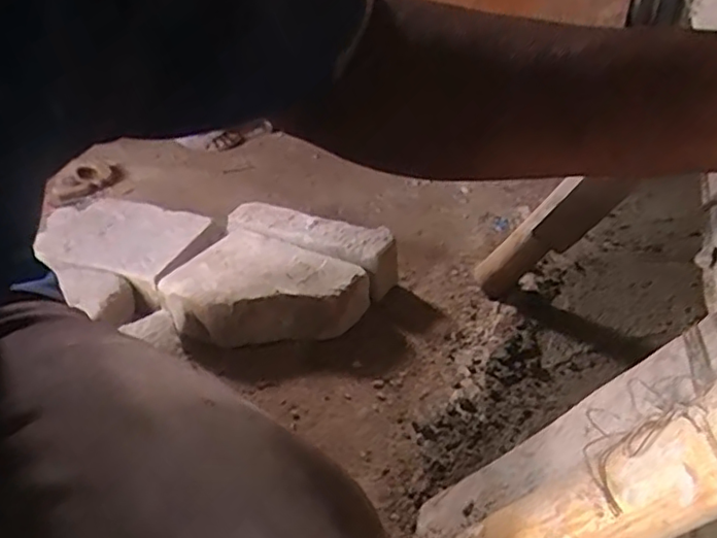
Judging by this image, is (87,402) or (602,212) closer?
(87,402)

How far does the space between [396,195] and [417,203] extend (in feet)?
0.19

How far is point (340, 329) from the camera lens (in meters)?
0.89

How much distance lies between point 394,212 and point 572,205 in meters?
0.60

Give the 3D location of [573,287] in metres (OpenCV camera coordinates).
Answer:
(0.324, 0.027, 0.981)

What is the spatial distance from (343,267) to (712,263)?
69.5 cm

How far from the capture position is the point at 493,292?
1005 millimetres

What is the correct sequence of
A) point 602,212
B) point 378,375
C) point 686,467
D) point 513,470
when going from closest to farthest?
point 686,467, point 513,470, point 602,212, point 378,375

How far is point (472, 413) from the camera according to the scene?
77.1cm

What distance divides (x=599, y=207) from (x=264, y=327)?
461mm

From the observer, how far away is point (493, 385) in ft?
2.65

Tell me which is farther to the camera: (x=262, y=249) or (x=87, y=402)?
(x=262, y=249)

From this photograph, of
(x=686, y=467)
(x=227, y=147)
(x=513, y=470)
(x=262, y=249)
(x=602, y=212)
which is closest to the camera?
(x=686, y=467)

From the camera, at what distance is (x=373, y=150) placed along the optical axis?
37.7 centimetres

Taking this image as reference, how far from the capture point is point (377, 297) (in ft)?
3.35

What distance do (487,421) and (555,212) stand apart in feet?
0.83

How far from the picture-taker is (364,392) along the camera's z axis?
831mm

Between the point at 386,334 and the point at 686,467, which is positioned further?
the point at 386,334

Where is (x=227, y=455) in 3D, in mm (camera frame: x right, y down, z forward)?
(-50, 71, 249)

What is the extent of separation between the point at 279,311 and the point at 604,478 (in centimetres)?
63.9

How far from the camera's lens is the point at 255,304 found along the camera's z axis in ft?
2.87

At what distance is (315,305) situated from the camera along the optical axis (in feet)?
2.91

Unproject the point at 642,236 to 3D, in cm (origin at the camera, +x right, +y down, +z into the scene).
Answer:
(44.1, -5.0, 101.0)
